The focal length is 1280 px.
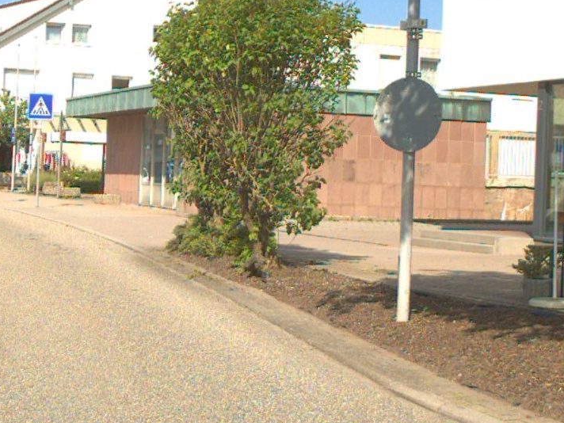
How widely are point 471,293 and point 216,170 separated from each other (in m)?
6.42

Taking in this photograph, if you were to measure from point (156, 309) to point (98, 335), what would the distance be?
2.12 metres

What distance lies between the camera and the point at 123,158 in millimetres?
43330

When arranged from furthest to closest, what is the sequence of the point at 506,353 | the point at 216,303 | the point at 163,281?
the point at 163,281
the point at 216,303
the point at 506,353

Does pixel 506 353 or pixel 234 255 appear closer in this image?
pixel 506 353

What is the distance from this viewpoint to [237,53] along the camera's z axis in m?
14.9

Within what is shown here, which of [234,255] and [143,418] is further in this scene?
[234,255]

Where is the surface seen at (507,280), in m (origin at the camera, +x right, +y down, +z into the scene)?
(2.37, 0.69, 14.02)

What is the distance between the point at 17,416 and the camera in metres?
7.36

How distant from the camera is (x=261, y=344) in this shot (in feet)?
34.5

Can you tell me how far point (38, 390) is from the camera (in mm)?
8176

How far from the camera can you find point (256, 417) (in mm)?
7613

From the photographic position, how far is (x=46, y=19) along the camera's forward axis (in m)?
67.3

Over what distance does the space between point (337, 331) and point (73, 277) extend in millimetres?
5566

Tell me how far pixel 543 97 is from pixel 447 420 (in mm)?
14479

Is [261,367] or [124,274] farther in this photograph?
[124,274]

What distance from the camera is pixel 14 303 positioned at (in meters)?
12.8

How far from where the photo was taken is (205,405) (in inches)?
312

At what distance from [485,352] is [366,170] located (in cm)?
2643

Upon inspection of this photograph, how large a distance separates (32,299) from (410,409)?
6.08 metres

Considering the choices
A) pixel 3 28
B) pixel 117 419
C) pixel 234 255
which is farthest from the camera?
pixel 3 28

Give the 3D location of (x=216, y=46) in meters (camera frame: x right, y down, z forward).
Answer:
(-0.77, -1.87, 15.17)

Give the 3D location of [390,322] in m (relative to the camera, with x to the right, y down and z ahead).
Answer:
(0.89, 0.89, 10.99)
